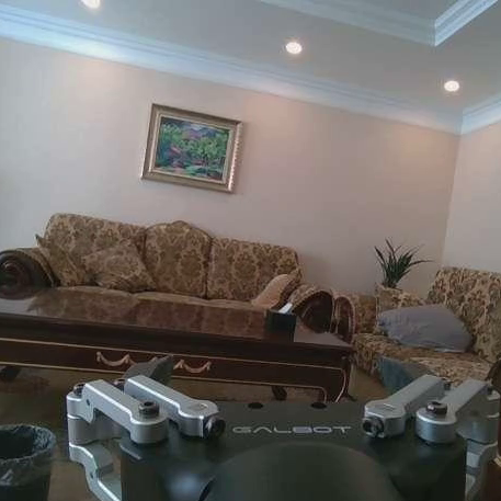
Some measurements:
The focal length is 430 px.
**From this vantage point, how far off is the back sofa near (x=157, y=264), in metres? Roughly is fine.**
3.45 metres

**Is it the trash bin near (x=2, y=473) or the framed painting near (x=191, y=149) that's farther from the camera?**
the framed painting

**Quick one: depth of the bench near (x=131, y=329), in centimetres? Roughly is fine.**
169 centimetres

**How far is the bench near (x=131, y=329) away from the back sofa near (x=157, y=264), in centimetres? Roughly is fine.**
180 centimetres

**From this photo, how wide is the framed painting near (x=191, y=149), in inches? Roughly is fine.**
31 inches

